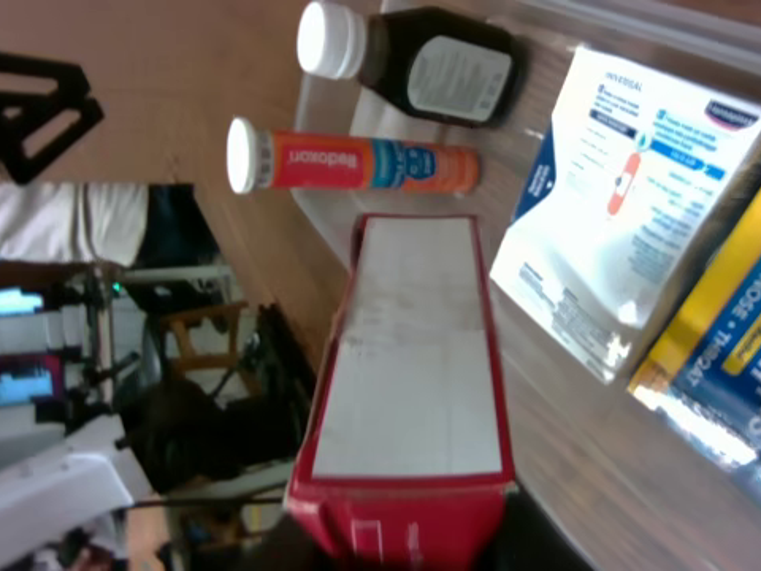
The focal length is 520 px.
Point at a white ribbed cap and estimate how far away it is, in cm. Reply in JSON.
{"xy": [335, 26], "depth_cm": 21.3}
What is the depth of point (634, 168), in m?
0.179
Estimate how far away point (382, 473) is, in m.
0.067
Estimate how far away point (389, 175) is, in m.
0.273
